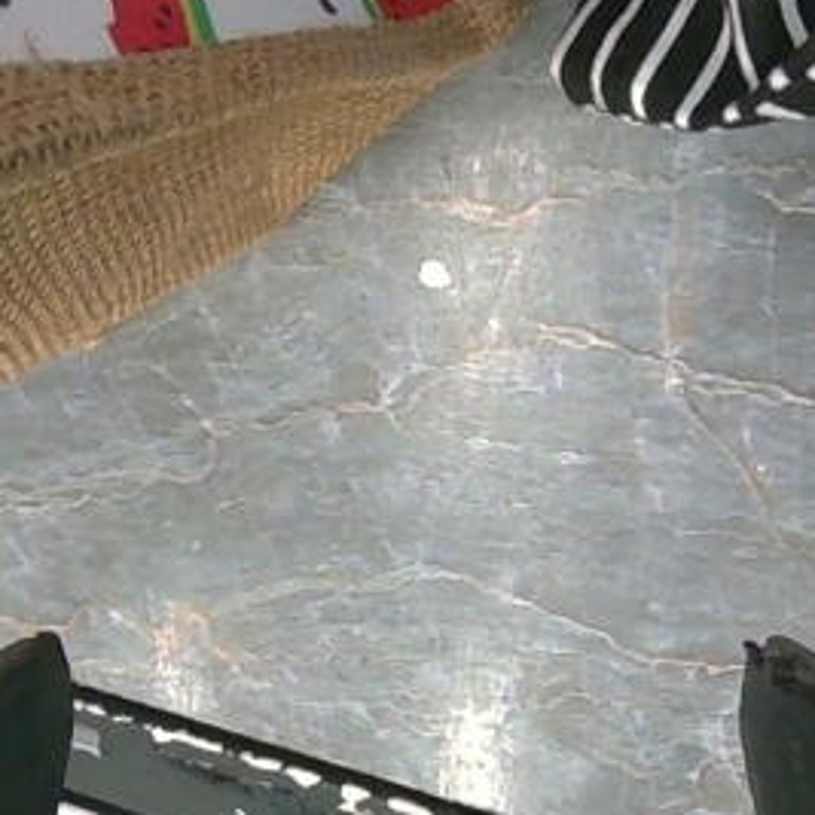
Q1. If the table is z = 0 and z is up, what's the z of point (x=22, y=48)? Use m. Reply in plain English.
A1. It's 0.132 m up.

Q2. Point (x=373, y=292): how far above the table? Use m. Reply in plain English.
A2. It's 0.000 m up.

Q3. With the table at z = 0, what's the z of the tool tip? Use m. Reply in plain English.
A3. I'd estimate 0.131 m.

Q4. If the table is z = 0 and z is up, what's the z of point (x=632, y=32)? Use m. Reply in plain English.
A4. Its height is 0.023 m.

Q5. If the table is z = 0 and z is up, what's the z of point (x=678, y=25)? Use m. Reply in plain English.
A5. It's 0.022 m up.

